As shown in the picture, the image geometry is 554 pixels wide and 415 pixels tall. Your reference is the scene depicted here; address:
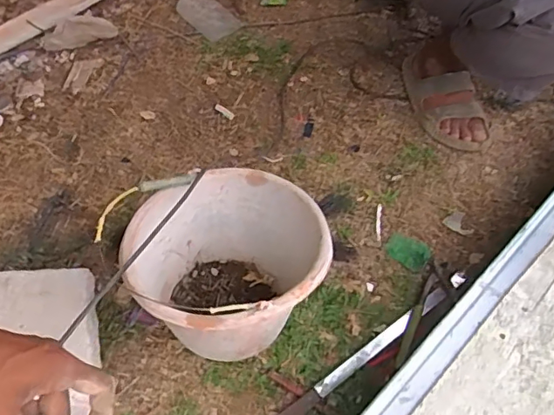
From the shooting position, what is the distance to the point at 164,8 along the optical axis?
1427mm

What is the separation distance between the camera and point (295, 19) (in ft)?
4.517

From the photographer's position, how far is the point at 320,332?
85.5 centimetres

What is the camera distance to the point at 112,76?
1232mm

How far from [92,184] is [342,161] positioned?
19.41 inches

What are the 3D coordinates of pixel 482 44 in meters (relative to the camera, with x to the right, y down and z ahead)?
(0.328, -0.261, 0.879)

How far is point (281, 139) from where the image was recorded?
3.644 ft

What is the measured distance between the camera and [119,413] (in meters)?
0.760

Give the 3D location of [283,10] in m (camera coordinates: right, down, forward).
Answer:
(0.018, -0.512, 1.397)

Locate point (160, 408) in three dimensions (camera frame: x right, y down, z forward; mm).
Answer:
(-168, 291, 766)

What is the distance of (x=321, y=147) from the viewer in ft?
3.584

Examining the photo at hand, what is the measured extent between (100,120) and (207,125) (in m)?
0.230

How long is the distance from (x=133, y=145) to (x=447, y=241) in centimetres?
64.0

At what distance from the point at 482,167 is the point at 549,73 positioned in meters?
0.249

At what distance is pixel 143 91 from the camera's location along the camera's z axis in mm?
1188

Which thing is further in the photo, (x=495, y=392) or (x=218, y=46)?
(x=218, y=46)

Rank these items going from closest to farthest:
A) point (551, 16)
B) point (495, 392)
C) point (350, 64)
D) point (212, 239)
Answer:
point (495, 392), point (551, 16), point (212, 239), point (350, 64)

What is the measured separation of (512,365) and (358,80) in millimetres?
728

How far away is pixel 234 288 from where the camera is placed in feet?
2.890

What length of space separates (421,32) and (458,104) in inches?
11.71

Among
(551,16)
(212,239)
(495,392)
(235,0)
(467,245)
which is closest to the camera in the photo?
(495,392)

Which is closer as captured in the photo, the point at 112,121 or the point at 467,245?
the point at 467,245

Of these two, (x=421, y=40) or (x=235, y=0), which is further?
(x=235, y=0)
